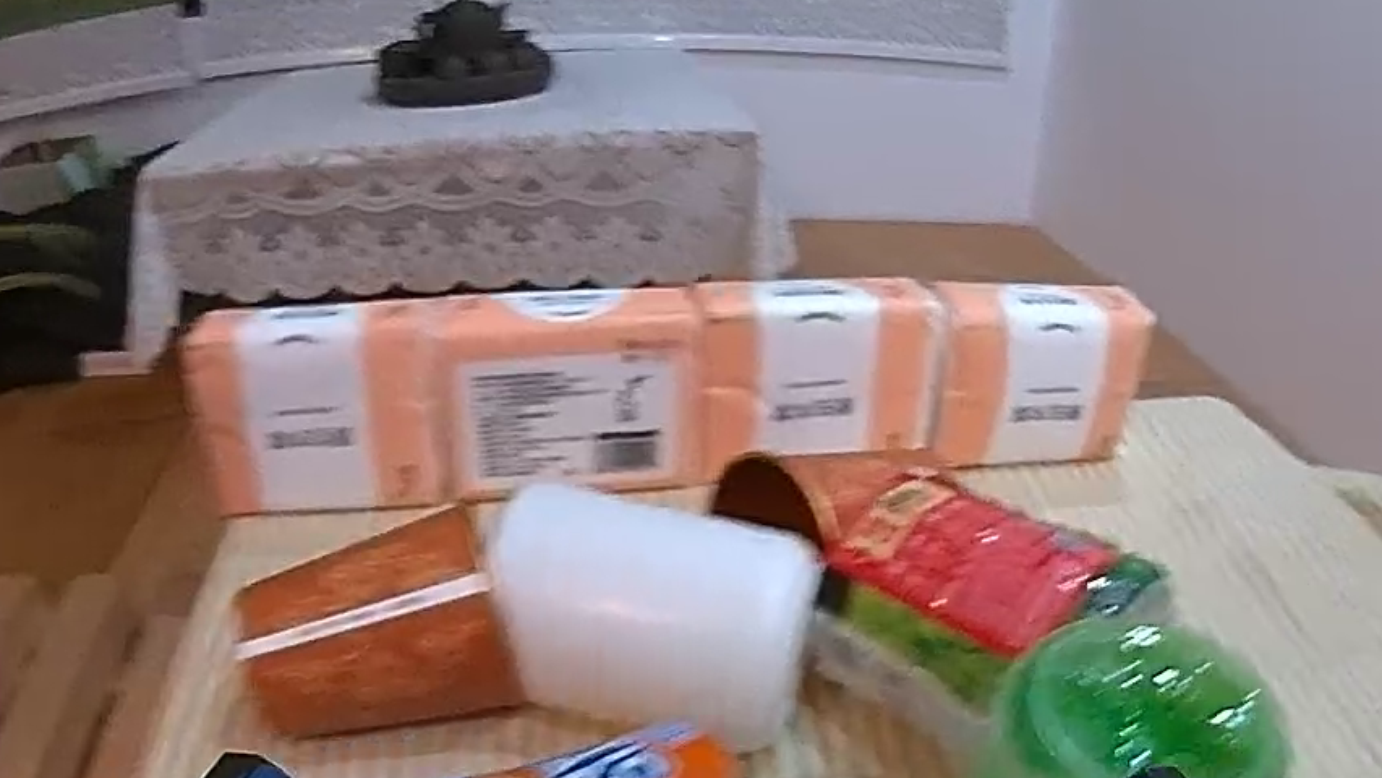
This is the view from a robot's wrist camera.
To pan the camera from the orange cup at 375,647 toward the white cup at 650,615, which way should it not turn, right or left?
Left
To tow the orange cup at 375,647 over to the white cup at 650,615, which way should the robot drag it, right or left?
Right
